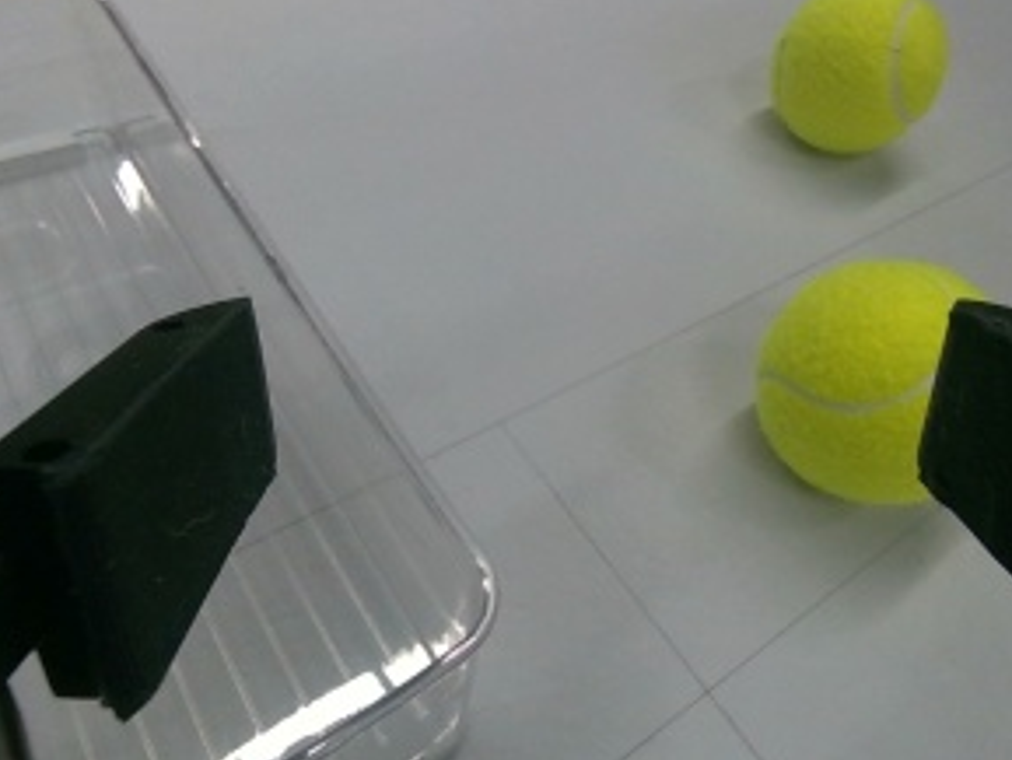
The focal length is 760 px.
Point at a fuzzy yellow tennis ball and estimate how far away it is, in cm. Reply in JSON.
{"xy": [863, 47], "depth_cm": 27.8}
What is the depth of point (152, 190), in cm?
25.8
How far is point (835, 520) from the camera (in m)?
0.210
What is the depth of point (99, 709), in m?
0.155
